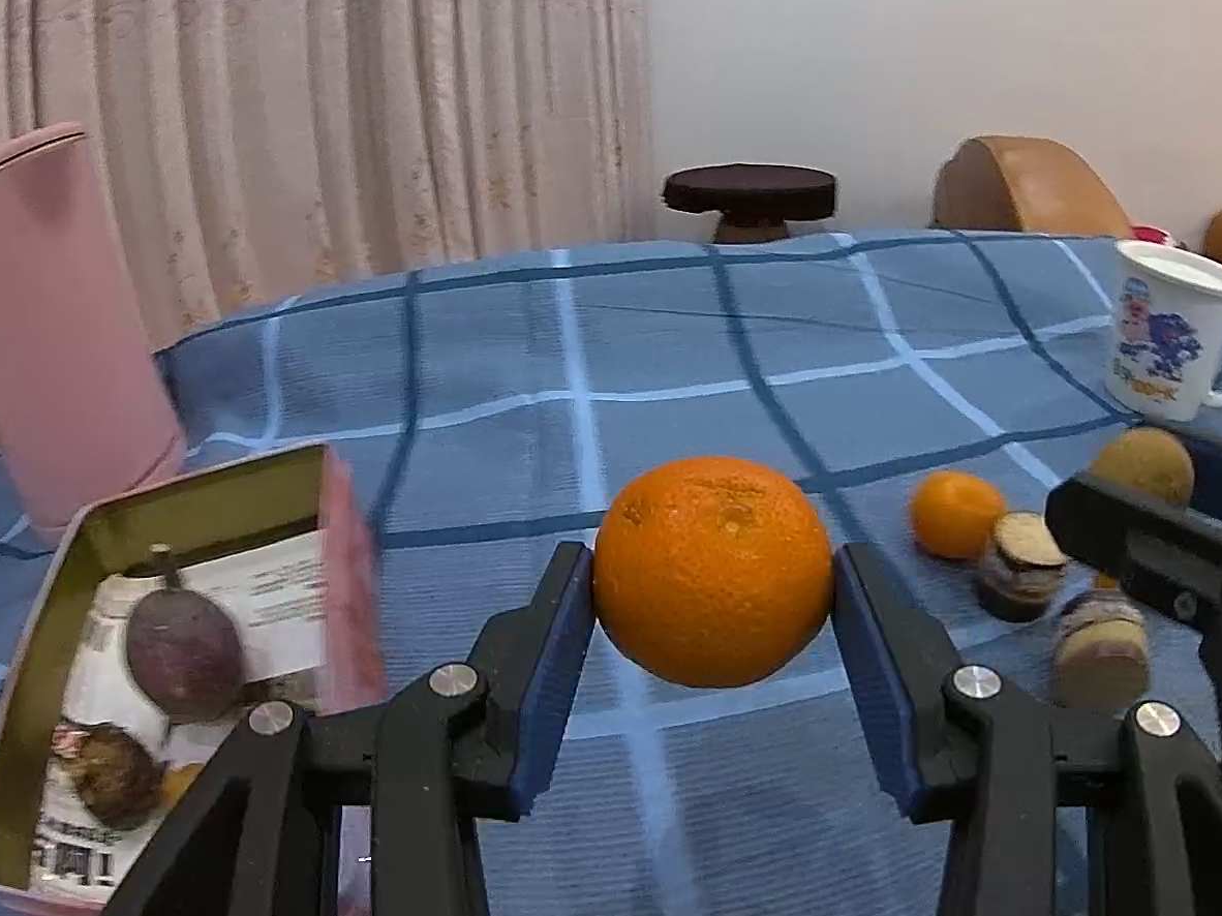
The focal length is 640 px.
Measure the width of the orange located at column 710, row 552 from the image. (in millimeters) 43 millimeters
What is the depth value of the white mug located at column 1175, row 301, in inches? 11.7 inches
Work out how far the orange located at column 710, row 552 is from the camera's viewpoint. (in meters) 0.105 meters
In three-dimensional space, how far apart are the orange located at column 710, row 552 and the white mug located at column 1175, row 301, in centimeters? 34.4 centimeters
